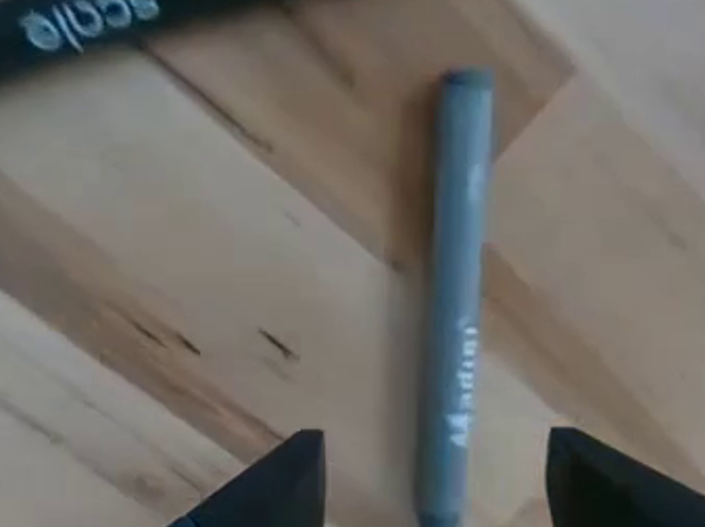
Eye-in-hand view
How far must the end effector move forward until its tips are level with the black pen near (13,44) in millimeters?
About 6 millimeters.
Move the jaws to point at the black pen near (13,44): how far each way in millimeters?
Left: 62 millimeters and up: 62 millimeters.
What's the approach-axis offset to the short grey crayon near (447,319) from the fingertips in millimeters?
About 12 millimeters.
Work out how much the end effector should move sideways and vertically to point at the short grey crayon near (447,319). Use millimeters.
Right: 1 millimeter and up: 19 millimeters.
